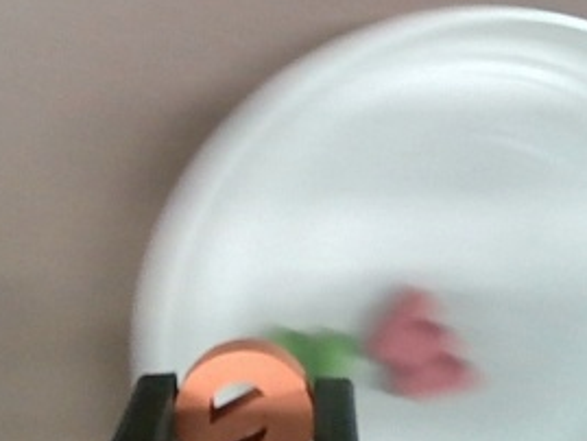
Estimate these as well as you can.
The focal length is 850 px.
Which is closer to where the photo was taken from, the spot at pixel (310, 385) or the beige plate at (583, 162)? the spot at pixel (310, 385)
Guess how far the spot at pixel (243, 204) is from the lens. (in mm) approx. 249 millimetres
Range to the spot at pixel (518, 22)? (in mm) approx. 244 millimetres
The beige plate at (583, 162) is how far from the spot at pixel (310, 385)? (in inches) approx. 5.6 inches
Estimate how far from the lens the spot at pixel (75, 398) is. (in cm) approx. 26.8 centimetres
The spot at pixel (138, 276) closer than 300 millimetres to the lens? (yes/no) yes
